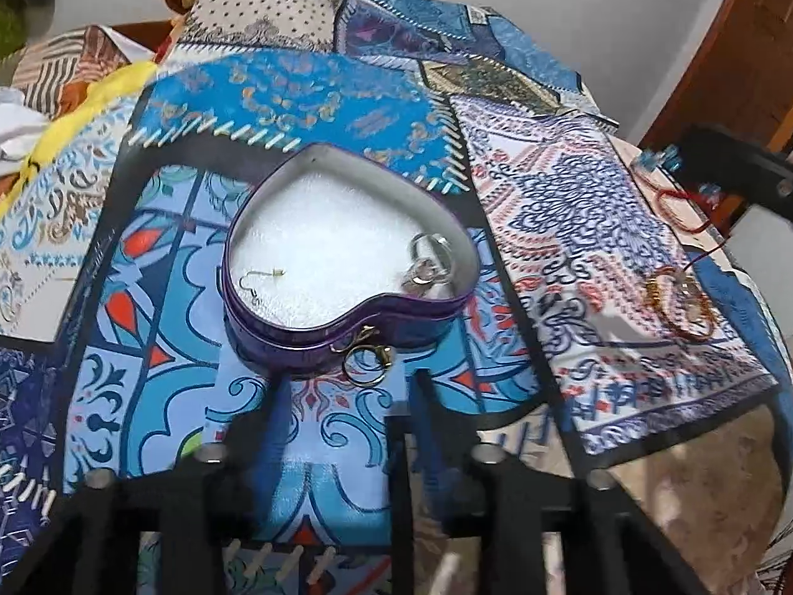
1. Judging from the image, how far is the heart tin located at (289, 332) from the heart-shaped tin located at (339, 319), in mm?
17 mm
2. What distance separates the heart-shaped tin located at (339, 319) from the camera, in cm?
12.7 cm
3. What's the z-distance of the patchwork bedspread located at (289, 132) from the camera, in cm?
21.2 cm
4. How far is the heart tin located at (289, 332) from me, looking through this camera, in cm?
12.0 cm
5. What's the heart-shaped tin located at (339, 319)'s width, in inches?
3.7 in
